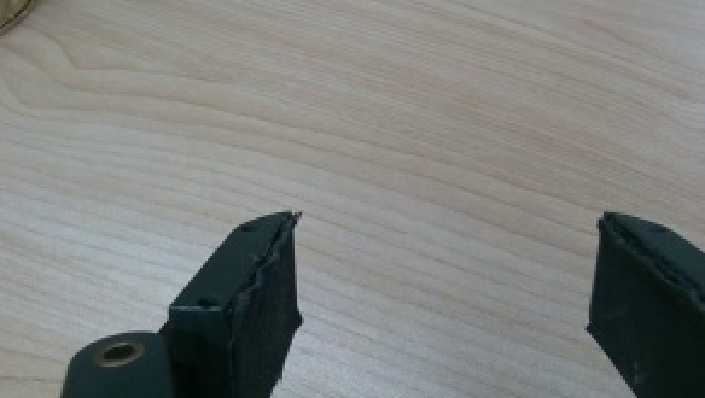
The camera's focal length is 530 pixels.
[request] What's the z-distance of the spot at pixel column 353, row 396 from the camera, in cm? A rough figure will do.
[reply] 14 centimetres
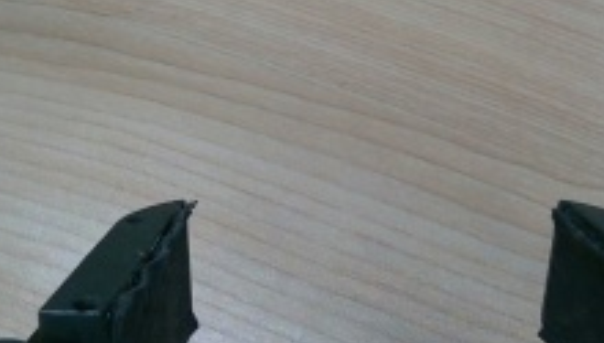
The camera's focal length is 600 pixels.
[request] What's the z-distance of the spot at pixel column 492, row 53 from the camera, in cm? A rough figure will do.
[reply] 18 centimetres
